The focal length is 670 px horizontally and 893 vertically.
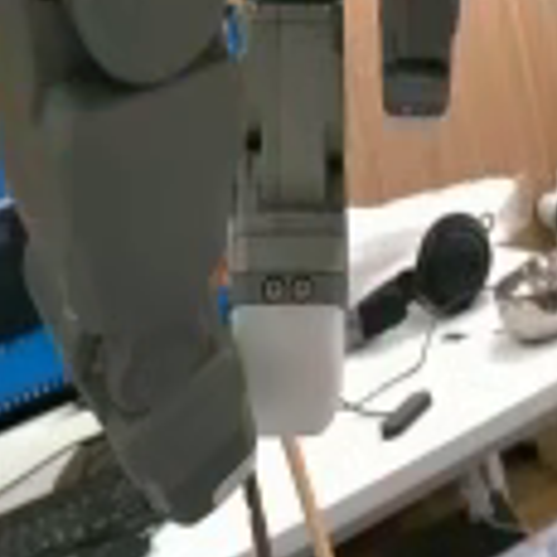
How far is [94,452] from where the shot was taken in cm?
96.5

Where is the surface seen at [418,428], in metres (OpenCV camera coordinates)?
(0.137, 0.110, 0.638)

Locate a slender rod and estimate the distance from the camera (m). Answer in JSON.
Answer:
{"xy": [322, 544], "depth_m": 0.212}

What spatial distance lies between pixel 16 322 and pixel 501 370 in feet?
2.079

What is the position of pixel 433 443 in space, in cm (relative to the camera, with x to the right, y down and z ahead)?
(14.1, 11.3, 59.6)

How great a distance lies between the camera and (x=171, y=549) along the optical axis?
0.638 metres

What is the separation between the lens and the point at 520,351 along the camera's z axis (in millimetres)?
687

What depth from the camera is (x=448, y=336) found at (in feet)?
2.694

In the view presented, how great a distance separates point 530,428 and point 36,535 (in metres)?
0.530

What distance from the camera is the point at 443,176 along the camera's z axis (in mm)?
2521

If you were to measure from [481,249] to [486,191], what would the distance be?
0.214 m

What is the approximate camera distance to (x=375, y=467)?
606 millimetres

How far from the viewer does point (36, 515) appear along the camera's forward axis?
82.2 cm

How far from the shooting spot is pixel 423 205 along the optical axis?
103.8cm

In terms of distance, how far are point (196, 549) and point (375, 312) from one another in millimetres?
391
